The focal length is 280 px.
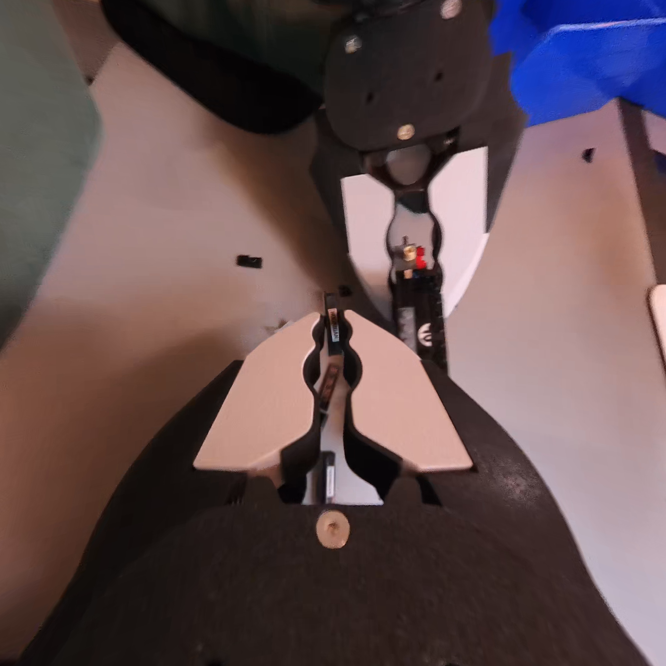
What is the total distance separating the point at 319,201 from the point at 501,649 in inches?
9.75

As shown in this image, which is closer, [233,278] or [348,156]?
[348,156]

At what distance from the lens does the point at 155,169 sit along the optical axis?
20.4cm

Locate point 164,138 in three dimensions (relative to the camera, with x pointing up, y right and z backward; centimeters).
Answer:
(14.7, -12.8, -21.2)

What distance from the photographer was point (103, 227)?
0.606 ft

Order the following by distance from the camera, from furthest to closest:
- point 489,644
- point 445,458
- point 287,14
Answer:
point 287,14
point 445,458
point 489,644

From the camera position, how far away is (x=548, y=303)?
260mm

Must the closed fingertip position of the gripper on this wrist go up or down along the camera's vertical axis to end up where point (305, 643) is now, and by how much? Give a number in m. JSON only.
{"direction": "down", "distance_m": 0.050}

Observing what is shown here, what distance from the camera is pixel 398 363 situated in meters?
0.09

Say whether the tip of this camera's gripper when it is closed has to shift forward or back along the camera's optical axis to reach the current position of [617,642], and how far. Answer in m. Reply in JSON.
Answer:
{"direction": "back", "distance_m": 0.103}

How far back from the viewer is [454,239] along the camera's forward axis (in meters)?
0.15

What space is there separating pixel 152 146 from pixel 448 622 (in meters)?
0.29

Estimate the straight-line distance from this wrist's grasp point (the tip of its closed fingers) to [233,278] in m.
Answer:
0.09

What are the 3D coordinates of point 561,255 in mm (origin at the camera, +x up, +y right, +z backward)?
(79, 231, -282)

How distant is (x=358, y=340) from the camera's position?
10.6cm

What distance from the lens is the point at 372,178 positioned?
14.8cm

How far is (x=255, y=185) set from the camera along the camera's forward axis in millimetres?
220

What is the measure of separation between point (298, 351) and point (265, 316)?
103 millimetres

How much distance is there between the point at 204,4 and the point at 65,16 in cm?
12.6

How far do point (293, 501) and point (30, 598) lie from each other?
0.13 meters

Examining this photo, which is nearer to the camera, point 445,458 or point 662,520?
point 445,458

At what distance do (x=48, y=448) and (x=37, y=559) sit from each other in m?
0.05

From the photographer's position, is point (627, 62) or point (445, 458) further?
point (627, 62)

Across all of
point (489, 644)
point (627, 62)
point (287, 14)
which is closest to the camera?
point (489, 644)

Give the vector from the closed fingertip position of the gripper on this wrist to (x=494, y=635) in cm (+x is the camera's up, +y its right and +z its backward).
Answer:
(-5.0, 2.3, 10.6)

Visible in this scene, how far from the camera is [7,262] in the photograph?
149 mm

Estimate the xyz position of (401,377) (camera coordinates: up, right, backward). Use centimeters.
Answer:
(-1.4, 2.2, -8.9)
